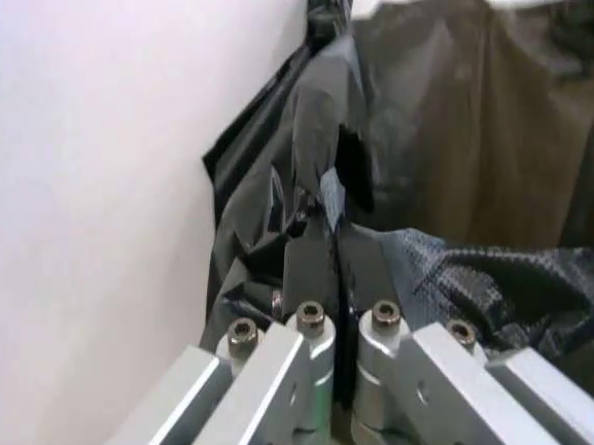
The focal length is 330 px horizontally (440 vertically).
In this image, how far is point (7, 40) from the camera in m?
0.271

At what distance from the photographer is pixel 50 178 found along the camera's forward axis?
314mm

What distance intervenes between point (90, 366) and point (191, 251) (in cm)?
15.7

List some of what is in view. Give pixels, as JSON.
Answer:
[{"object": "garbage bag", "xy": [453, 185]}]

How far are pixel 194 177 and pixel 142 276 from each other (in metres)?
0.106

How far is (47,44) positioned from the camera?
0.925 feet

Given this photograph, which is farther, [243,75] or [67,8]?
[243,75]

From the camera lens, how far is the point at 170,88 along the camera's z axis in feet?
1.093

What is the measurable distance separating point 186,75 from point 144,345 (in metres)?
0.251

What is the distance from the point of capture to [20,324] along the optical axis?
34.4 centimetres

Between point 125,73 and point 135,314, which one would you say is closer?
point 125,73

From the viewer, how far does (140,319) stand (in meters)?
0.399

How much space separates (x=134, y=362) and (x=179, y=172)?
0.638ft

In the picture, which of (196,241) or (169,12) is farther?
(196,241)

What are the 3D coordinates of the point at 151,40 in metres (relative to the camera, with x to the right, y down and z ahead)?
(-0.136, -0.128, 0.313)

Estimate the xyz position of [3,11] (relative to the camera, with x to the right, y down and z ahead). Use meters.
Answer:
(-0.232, -0.125, 0.265)

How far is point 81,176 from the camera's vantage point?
12.79 inches

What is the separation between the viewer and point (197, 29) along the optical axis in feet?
1.073
